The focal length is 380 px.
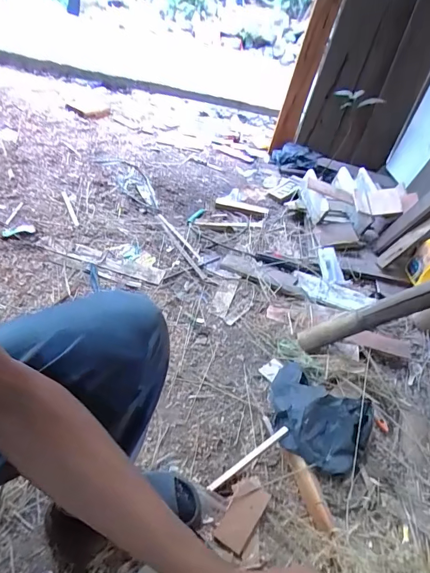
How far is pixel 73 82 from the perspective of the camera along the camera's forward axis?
2087 millimetres

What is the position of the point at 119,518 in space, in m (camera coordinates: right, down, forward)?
(-0.076, 0.186, 0.306)

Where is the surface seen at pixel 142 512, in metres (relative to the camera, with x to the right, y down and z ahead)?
(-0.058, 0.180, 0.304)

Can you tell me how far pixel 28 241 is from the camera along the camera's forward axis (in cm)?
111.5

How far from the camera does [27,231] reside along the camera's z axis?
113.0 centimetres

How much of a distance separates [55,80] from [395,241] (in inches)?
76.58

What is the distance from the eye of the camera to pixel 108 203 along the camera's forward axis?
135.7 centimetres

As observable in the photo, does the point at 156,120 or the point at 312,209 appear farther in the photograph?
the point at 156,120

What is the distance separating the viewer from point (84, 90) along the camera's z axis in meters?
2.071

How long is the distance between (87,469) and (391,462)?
0.753 m

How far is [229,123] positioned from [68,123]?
922mm

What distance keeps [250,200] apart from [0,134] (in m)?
1.039

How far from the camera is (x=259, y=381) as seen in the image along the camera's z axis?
0.934 meters

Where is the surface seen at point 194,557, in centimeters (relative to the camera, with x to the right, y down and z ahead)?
(-1.6, 21.2, 29.9)

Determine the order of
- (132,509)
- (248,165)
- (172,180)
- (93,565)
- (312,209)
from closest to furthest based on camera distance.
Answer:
(132,509), (93,565), (312,209), (172,180), (248,165)

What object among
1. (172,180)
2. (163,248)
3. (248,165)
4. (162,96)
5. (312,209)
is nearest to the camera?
(163,248)

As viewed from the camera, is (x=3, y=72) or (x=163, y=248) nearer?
(x=163, y=248)

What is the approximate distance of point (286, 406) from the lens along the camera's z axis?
81.9cm

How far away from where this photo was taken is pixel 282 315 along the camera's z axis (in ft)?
3.654

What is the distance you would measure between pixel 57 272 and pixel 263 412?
675 millimetres

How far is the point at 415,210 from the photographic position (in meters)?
1.334

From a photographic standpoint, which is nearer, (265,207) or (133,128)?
(265,207)

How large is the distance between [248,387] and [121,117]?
162.4 cm
